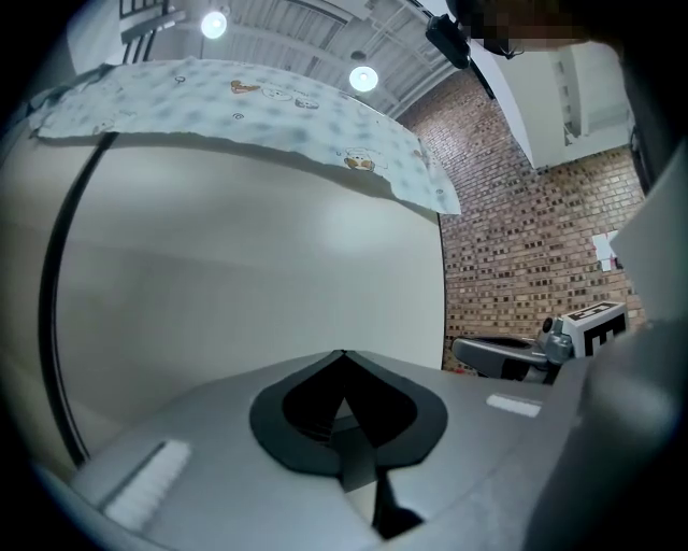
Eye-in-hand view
Prompt: how far is the spot at pixel (x=242, y=226) from the spot at pixel (x=358, y=203) in real life
A. 10.3 cm B. 4.8 cm C. 22.1 cm D. 2.3 cm
Response: C. 22.1 cm

Prompt: What's the distance from my viewpoint to the spot at pixel (x=242, y=226)?
A. 30.6 cm B. 14.6 cm C. 44.4 cm D. 21.1 cm
Response: D. 21.1 cm

Prompt: Depth of the spot at pixel (x=223, y=259) from the viewer?
A. 19.4 cm B. 37.2 cm
Response: A. 19.4 cm

Prompt: quick check: the spot at pixel (x=358, y=203) or the spot at pixel (x=272, y=309) closer to cam?
A. the spot at pixel (x=272, y=309) B. the spot at pixel (x=358, y=203)
Response: A. the spot at pixel (x=272, y=309)

Prompt: What is the distance between the camera and the spot at pixel (x=291, y=334)?
A. 22.2 cm B. 6.7 cm C. 40.4 cm D. 12.2 cm
Response: A. 22.2 cm

Prompt: Along the viewing direction, how far away is the spot at pixel (x=400, y=282)?
A. 7.5 cm B. 71.1 cm C. 33.5 cm D. 15.8 cm
Response: C. 33.5 cm

